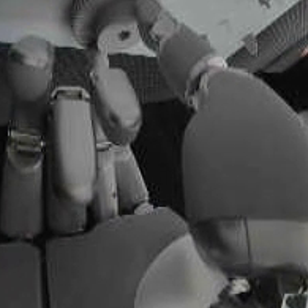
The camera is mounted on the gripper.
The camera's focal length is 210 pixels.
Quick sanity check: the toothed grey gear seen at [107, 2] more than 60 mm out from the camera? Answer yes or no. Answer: yes
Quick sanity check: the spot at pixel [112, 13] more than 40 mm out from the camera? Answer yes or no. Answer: yes
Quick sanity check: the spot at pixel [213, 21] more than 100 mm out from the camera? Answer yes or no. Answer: yes
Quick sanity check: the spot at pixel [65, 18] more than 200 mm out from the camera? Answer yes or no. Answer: no
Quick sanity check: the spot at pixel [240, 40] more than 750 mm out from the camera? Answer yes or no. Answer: no
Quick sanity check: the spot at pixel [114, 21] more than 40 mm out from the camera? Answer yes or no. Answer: yes
